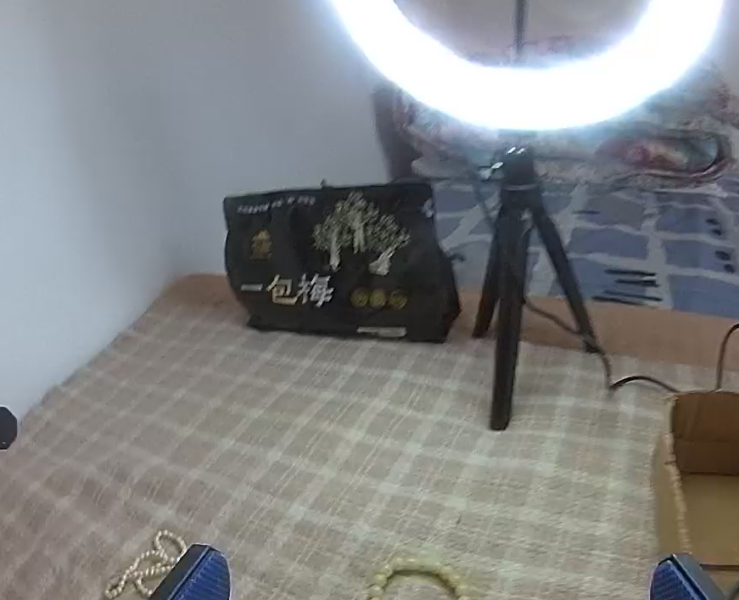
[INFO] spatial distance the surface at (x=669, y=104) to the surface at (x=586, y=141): 19.4 centimeters
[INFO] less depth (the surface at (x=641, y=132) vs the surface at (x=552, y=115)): The surface at (x=552, y=115)
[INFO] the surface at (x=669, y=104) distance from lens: 84.0 centimeters
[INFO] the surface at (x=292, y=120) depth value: 89.0 centimeters
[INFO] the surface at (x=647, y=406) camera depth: 34.9 centimeters
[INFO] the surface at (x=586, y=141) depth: 97.6 centimeters
